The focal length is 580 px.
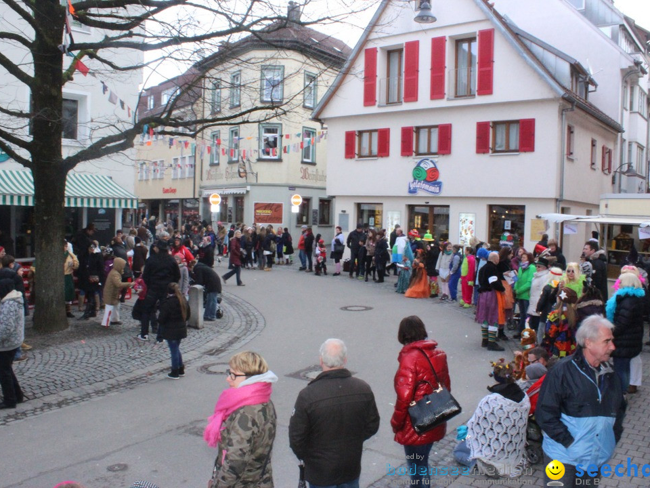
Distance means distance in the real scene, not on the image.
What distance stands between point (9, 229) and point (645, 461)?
16.9 m

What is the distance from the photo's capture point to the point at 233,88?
35.4 feet

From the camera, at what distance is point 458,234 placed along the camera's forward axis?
23.3 metres

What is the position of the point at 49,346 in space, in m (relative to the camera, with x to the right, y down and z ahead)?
(-4.75, 1.76, 10.15)

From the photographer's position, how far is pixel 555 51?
23.6 m

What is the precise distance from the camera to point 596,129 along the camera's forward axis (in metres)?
25.3

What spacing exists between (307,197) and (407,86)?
1261cm

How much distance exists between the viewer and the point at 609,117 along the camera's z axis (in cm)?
2715

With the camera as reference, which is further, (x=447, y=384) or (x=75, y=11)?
(x=75, y=11)

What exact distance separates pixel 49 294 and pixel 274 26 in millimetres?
6364

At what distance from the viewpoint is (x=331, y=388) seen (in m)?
3.66

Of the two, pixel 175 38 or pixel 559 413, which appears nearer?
pixel 559 413

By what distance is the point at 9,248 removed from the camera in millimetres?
16202

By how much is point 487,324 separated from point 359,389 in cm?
720

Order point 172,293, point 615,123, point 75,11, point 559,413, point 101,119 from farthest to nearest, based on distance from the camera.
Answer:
point 615,123, point 101,119, point 75,11, point 172,293, point 559,413

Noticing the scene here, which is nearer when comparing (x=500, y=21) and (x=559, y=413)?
(x=559, y=413)

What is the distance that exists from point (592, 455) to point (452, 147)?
20.7 meters

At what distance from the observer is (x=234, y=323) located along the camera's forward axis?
42.4 feet

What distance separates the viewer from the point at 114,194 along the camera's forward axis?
56.4 ft

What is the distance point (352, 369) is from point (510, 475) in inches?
155

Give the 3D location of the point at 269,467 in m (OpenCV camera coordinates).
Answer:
(-0.35, 1.39, 3.63)

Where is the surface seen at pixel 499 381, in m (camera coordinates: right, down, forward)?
(1.72, 1.36, 5.73)

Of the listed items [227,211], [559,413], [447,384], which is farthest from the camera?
[227,211]
